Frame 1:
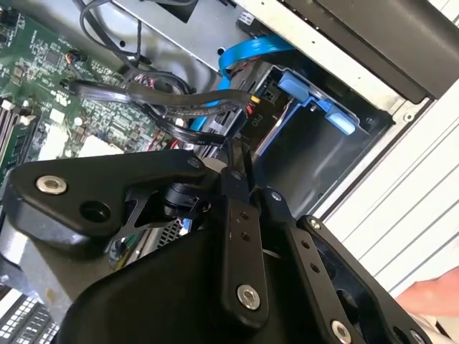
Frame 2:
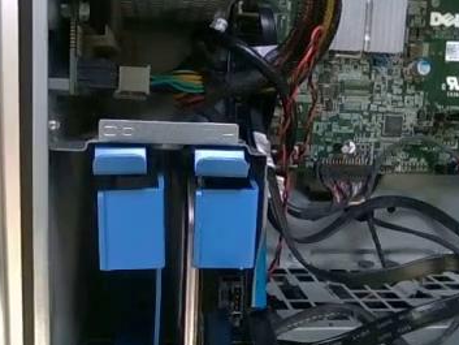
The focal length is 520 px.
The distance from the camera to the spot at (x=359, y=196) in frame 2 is 316 millimeters.
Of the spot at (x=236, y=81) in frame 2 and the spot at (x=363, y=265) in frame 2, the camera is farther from the spot at (x=363, y=265) in frame 2.
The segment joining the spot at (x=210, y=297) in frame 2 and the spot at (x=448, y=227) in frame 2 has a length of 221 millimeters.
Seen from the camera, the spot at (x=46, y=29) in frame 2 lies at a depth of 141 millimeters.
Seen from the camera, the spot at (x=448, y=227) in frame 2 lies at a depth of 341 millimeters.
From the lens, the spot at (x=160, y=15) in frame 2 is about 264 millimeters away.
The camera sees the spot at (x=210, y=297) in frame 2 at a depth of 176 millimeters.
